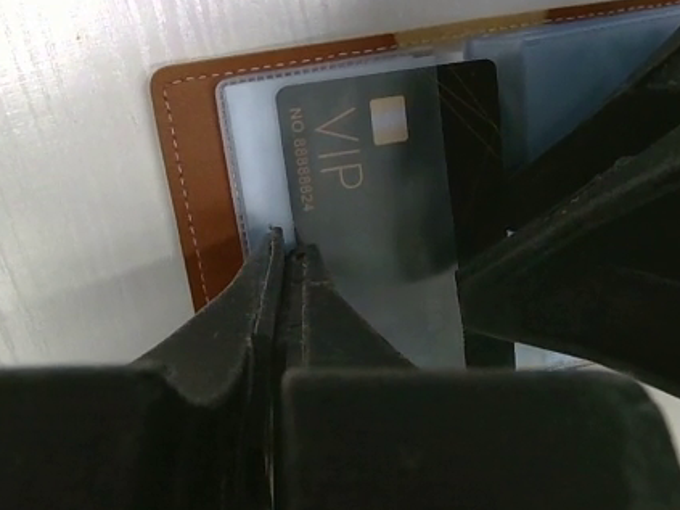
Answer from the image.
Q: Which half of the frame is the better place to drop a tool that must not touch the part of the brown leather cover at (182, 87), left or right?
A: right
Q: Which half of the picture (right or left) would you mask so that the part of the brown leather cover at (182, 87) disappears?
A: left
